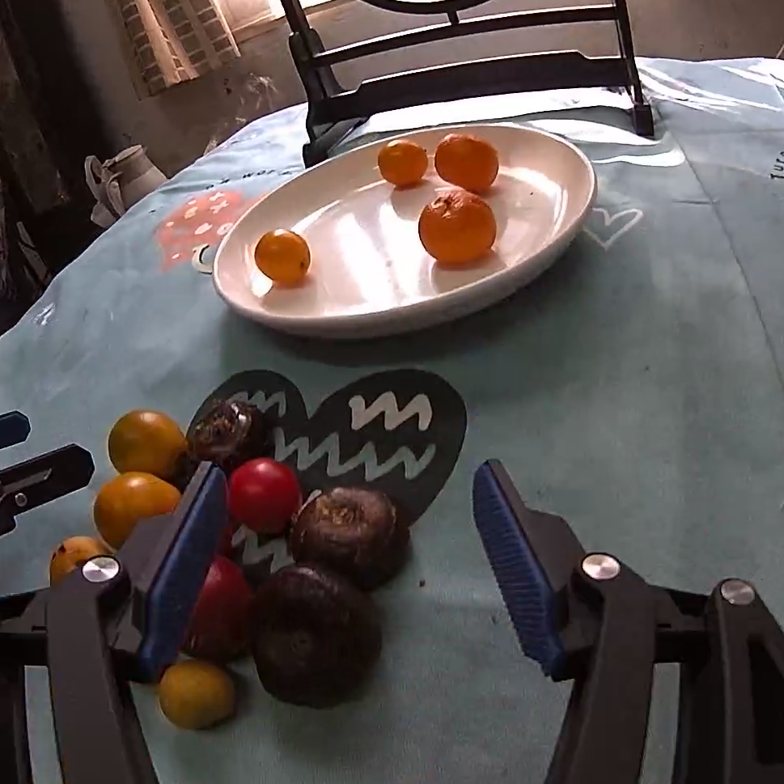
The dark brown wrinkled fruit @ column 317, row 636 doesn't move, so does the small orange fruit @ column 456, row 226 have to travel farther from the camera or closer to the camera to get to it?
closer
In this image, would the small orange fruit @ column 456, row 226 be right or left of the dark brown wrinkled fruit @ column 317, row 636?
right
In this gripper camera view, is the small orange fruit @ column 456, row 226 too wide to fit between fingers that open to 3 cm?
Yes.
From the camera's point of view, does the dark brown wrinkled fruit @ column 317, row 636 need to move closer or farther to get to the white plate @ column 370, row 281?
farther
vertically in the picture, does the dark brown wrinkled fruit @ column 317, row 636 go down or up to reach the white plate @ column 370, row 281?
up
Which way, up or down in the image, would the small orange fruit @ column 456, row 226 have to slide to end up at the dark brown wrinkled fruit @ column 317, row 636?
down
